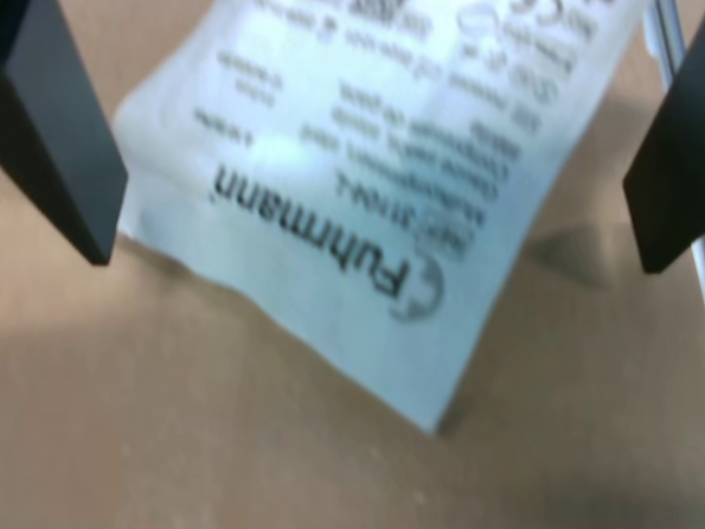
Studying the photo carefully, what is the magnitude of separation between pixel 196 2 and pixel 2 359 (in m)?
0.092

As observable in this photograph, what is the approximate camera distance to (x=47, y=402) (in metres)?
0.136

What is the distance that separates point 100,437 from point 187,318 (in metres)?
0.026

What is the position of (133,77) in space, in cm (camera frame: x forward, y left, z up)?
(16.6, 4.9, 4.2)

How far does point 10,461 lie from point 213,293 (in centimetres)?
4.6

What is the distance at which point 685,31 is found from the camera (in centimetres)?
15.8

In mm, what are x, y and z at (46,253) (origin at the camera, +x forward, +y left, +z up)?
(151, 62, 2)

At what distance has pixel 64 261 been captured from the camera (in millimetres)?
149

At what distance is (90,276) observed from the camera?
5.79 inches

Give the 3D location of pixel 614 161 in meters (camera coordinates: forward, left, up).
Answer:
(0.148, -0.052, 0.021)

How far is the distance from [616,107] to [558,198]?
2.6 cm

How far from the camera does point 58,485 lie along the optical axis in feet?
0.422

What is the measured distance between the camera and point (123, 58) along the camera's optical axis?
16.9 cm

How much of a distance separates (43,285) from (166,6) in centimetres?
7.3

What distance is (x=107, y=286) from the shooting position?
146 mm

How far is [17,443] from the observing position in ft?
0.437

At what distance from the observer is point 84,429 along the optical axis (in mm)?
133
